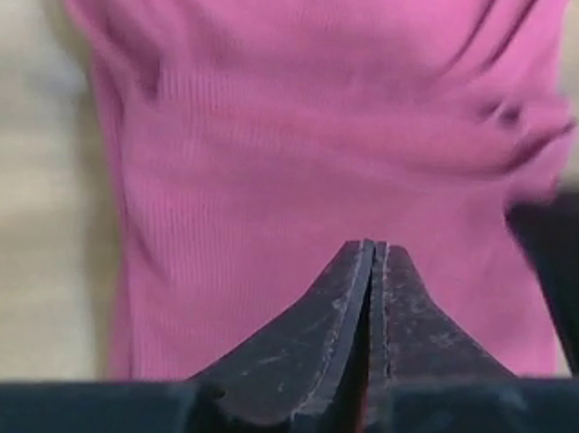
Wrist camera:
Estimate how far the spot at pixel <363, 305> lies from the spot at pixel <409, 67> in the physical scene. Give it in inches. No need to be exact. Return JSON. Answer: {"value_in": 7}
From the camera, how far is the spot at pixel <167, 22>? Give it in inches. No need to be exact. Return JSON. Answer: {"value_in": 9}
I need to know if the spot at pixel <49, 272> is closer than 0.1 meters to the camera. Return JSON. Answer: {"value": false}
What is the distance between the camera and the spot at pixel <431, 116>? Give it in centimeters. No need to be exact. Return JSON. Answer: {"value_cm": 28}
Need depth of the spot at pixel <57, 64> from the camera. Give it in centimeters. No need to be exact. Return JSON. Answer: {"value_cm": 22}
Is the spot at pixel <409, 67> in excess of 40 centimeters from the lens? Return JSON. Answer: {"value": false}
